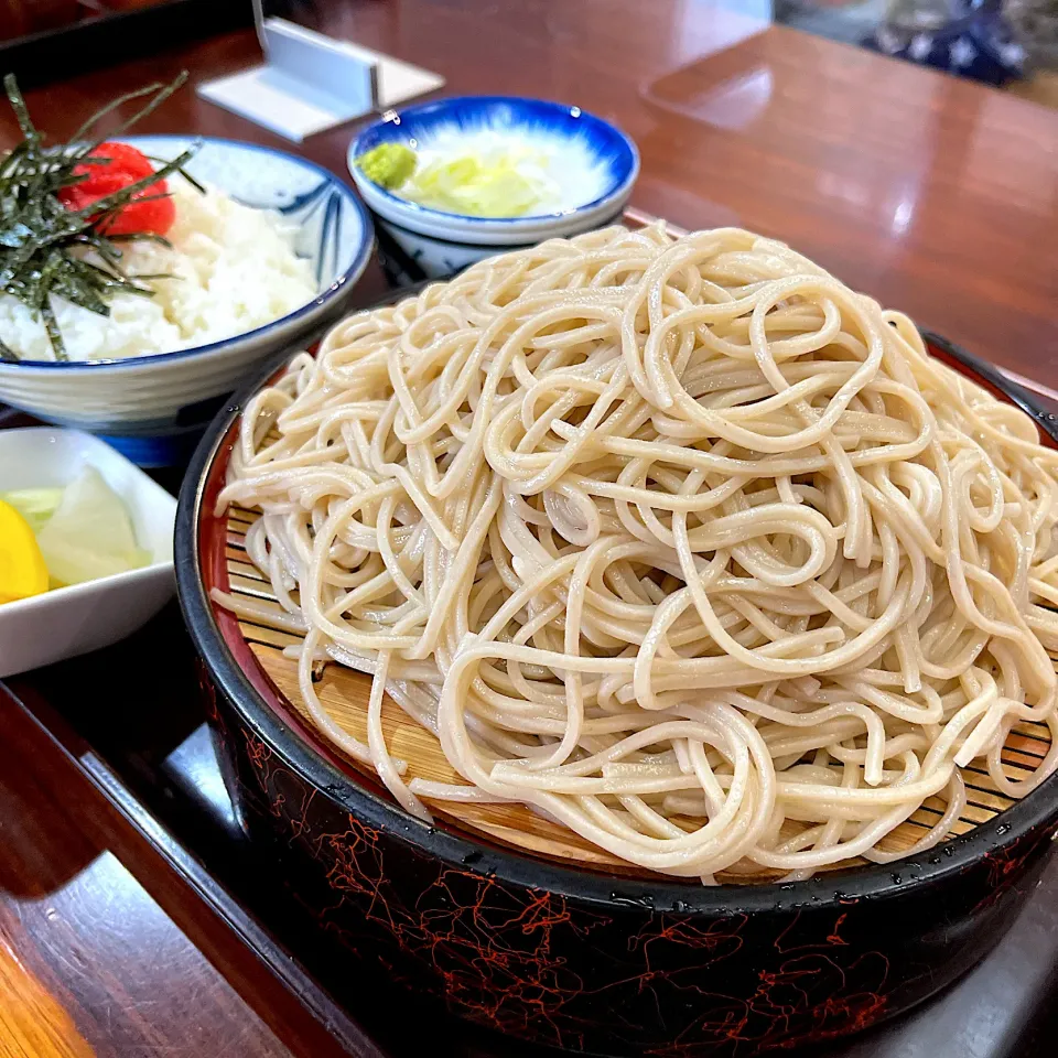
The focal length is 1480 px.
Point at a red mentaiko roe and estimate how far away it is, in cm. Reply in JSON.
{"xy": [118, 180], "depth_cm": 44.7}
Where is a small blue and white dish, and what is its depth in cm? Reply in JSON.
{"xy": [525, 125], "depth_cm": 52.5}
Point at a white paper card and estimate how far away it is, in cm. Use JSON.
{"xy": [314, 83], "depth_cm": 62.1}
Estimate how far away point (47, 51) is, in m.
0.629
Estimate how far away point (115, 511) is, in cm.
40.3
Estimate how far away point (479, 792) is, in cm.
32.3
